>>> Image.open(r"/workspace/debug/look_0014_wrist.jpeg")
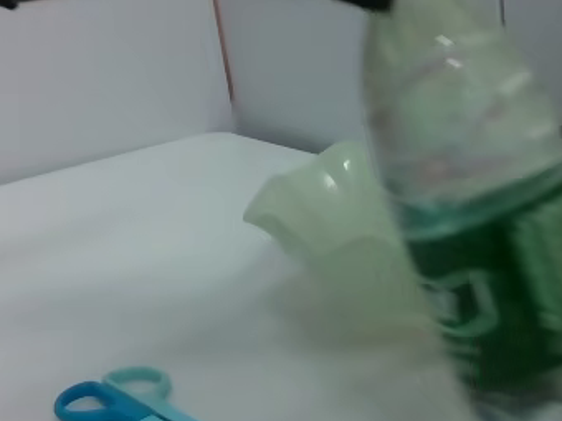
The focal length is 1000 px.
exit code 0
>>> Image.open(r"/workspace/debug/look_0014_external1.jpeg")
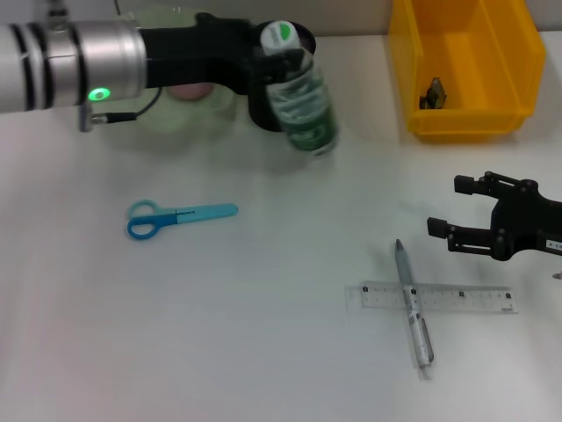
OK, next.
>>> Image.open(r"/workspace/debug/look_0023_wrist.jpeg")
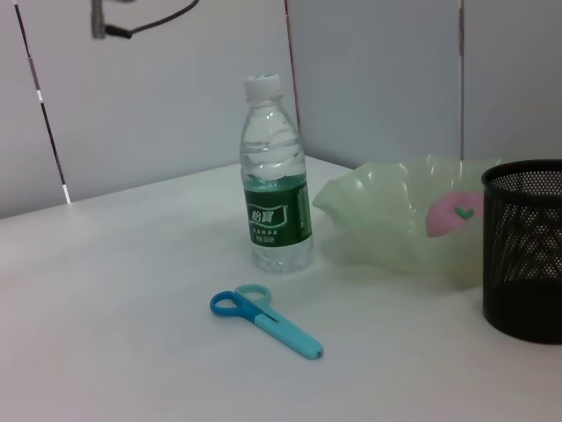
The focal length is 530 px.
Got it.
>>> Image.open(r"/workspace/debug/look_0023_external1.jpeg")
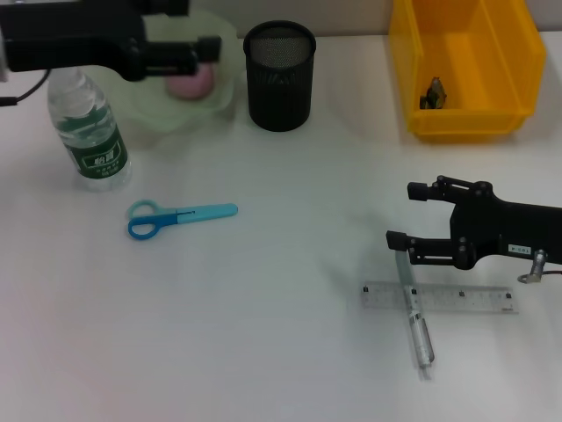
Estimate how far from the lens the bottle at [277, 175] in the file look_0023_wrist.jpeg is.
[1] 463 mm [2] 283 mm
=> [1] 463 mm
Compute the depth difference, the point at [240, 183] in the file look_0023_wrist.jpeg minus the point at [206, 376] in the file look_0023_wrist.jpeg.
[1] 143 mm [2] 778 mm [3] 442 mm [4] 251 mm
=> [3] 442 mm
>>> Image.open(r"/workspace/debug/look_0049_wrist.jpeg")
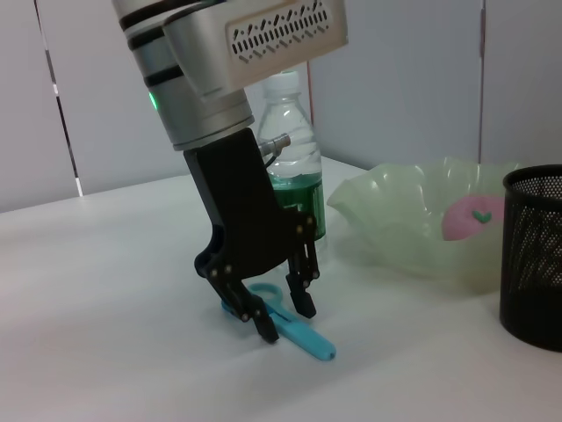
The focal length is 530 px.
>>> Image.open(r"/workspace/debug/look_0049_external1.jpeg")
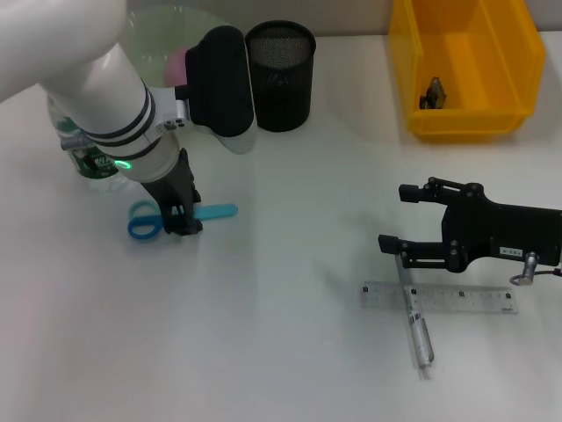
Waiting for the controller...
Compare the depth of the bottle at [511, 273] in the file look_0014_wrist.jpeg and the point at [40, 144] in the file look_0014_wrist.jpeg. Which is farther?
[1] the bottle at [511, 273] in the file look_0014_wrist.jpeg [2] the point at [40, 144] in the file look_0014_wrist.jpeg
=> [2] the point at [40, 144] in the file look_0014_wrist.jpeg
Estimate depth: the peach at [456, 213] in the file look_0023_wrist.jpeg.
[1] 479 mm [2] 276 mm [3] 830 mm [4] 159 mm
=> [1] 479 mm
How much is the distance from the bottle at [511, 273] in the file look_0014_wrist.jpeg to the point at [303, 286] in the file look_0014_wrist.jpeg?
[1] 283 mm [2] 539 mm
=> [1] 283 mm
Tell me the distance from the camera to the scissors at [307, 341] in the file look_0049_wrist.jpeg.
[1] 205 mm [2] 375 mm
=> [2] 375 mm
